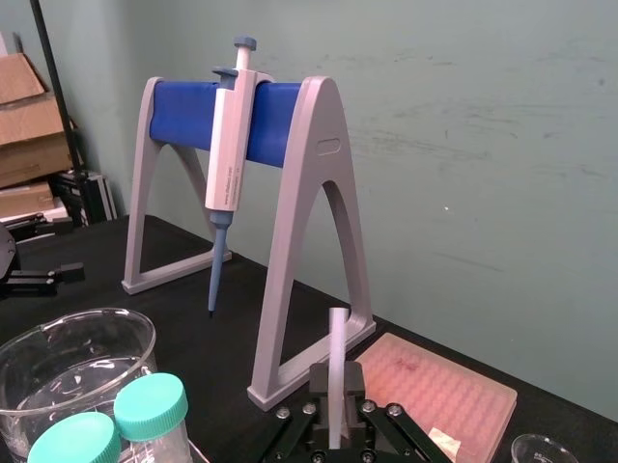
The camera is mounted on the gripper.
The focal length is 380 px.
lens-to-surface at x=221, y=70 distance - 30.1 cm
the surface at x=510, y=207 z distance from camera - 58.4 cm
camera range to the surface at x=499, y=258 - 61.8 cm
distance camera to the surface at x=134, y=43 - 114.5 cm
